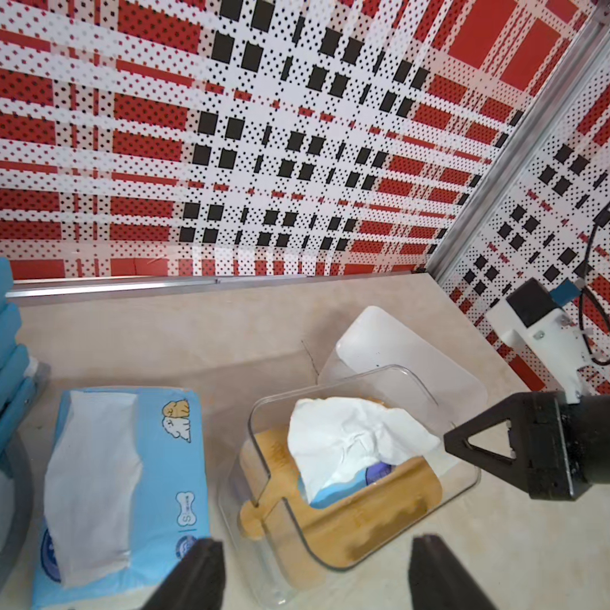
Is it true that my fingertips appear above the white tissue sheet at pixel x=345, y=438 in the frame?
no
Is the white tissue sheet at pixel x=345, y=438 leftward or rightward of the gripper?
right
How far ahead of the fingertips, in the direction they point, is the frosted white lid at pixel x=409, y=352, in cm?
38.8
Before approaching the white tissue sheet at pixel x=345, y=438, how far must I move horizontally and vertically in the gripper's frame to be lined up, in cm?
2.4 to the right, 10.9 down
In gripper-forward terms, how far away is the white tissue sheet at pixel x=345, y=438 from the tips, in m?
0.171
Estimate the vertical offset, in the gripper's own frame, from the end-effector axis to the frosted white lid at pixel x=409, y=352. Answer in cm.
15.6 down
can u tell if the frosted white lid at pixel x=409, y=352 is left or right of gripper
right
